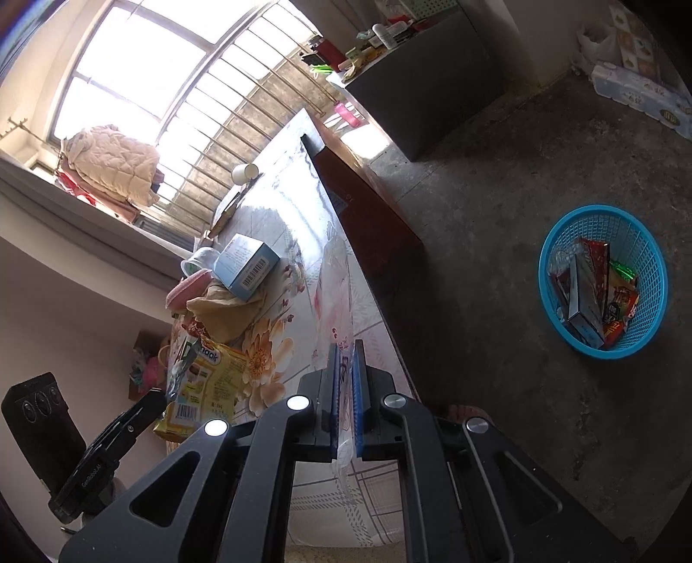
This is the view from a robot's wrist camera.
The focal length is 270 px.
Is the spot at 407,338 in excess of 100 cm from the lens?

No.

